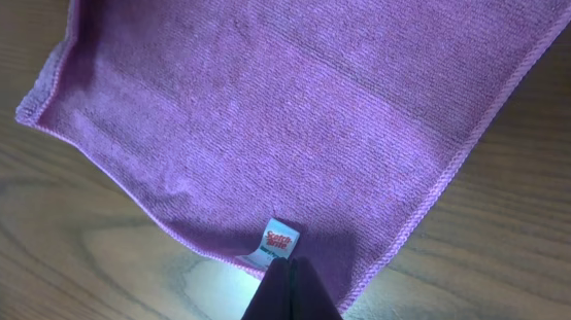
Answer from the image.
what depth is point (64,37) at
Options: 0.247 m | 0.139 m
0.247 m
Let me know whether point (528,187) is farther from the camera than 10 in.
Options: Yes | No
No
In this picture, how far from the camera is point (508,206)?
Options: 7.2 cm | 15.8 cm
15.8 cm
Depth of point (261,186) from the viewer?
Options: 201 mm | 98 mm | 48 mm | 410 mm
201 mm
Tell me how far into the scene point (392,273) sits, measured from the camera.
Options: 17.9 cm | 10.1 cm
17.9 cm
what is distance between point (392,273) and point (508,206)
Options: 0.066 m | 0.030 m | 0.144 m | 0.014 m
0.066 m
